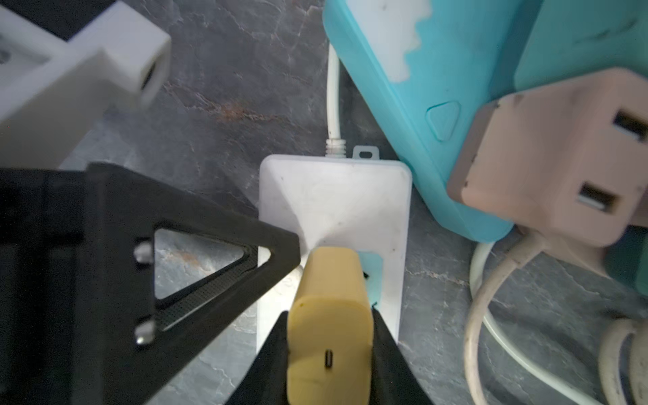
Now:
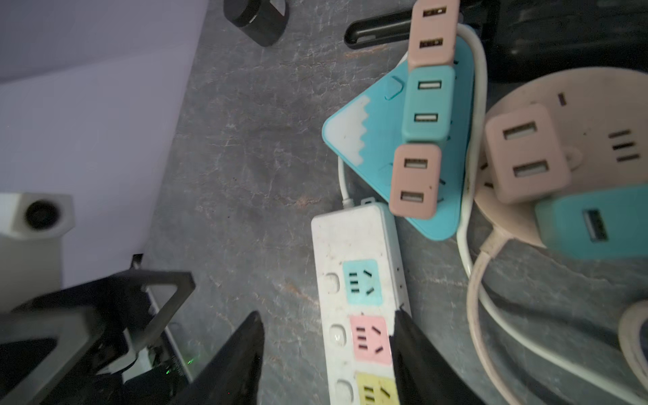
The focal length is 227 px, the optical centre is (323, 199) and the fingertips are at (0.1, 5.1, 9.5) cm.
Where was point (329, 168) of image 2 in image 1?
[300, 63]
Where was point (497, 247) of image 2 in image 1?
[530, 258]
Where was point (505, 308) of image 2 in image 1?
[500, 312]
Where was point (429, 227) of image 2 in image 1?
[477, 224]
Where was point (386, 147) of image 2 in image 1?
[459, 68]
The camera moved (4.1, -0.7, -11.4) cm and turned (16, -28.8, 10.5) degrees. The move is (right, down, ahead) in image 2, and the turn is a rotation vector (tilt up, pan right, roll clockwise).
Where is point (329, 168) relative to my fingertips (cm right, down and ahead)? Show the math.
Match in image 1: (300, 63)
Lens distortion: small
With the camera's turn undone = (300, 63) rotated by (-16, 28.8, -10.5) degrees = (397, 130)
Disparity in x = 397 - 329 = 68 px
Pixels from centre = 397 - 323 = 74 px
Depth = (focal length · move right - pixels from centre · move ahead) / disparity = (227 · 4.1 - 74 · (-11.4)) / 68 = (930.7 - (-843.6)) / 68 = 1774.3 / 68 = 26.1 cm
Right of the camera ≈ 0.7 cm
Down from the camera ≈ -3.3 cm
From the fingertips = (right, down, depth) - fingertips = (0.7, -3.3, 26.1) - (0.1, 5.1, 9.5) = (0.6, -8.4, 16.6) cm
Would the fingertips close on that exact spot? no
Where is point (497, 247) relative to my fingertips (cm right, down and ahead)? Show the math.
Match in image 1: (530, 258)
Lens distortion: small
With the camera's turn undone = (530, 258) rotated by (-16, 28.8, -10.5) degrees = (1169, 357)
Disparity in x = 1169 - 497 = 672 px
Pixels from centre = 1169 - 323 = 846 px
Depth = (focal length · move right - pixels from centre · move ahead) / disparity = (227 · 4.1 - 846 · (-11.4)) / 672 = (930.7 - (-9644.4)) / 672 = 10575.1 / 672 = 15.7 cm
Right of the camera = (x - centre x) · depth / focal length = (497 - 323) · 15.7 / 227 = 12.0 cm
Down from the camera = (y - centre y) · depth / focal length = (247 - 199) · 15.7 / 227 = 3.3 cm
From the fingertips = (right, down, depth) - fingertips = (12.0, 3.3, 15.7) - (0.1, 5.1, 9.5) = (11.9, -1.8, 6.2) cm
Would the fingertips close on that exact spot? no
